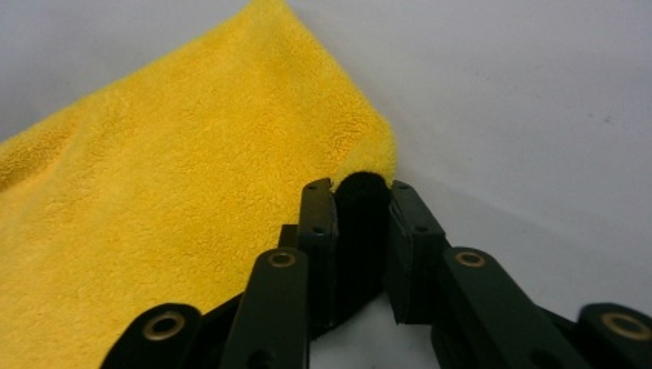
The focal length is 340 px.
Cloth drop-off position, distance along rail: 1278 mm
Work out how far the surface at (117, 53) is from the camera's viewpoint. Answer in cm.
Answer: It's about 21.2 cm away.
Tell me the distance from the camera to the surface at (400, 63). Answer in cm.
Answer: 14.7 cm, roughly.
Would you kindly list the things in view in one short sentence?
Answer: A fluffy yellow cloth, a black gripper and a pale surface are in view.
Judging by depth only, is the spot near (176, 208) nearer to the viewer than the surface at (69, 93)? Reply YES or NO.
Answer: YES
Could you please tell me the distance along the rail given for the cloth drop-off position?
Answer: 1278 mm
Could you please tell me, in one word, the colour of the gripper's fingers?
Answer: Black
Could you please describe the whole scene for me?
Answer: A soft, fluffy cloth lies on a plain, pale surface. A dark two-fingered gripper reaches in from the bottom of the photo, with its fingers at the edge of the cloth and something dark between them.
